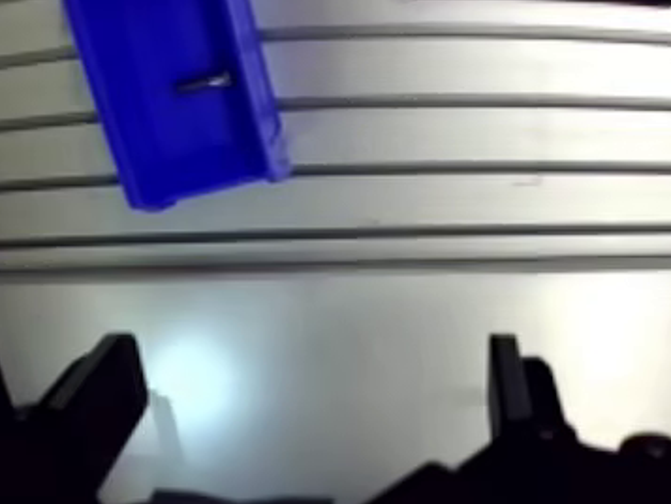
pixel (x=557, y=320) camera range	555 millimetres
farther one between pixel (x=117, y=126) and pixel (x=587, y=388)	pixel (x=587, y=388)
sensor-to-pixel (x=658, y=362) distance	562 millimetres
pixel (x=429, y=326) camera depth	559 millimetres
